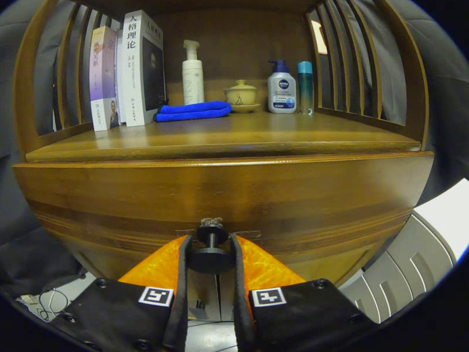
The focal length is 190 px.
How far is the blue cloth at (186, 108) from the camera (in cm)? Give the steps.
Real size ≈ 12.6 cm
Edge pixels: (159, 110), (230, 105)
Size in pixels = √((230 − 159)² + (110 − 105)²) = 71 px
Depth = focal length × real size ÷ size in pixels = 190 × 12.6 ÷ 71 = 33.7 cm
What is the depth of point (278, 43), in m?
0.389
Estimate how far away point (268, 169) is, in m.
0.138
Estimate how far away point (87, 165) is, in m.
0.150
